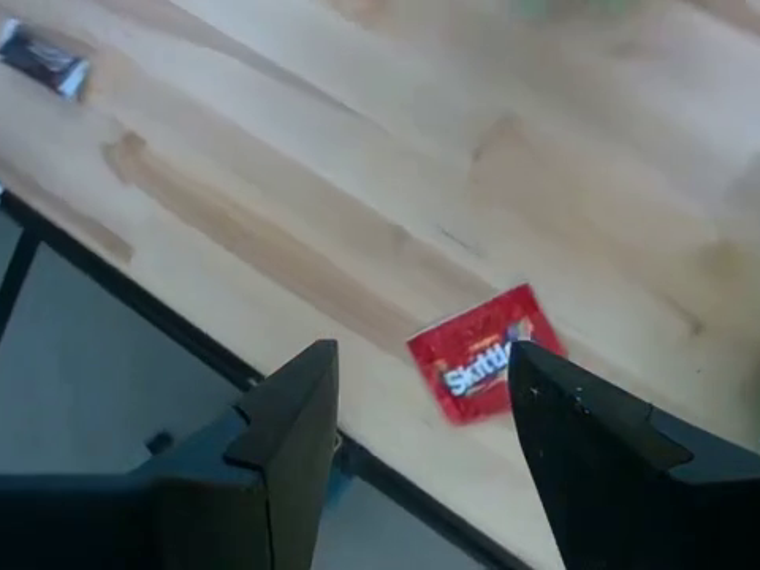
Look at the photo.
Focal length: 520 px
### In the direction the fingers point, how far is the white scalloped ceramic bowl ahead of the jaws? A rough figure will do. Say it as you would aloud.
Not in view

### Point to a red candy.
(482, 372)

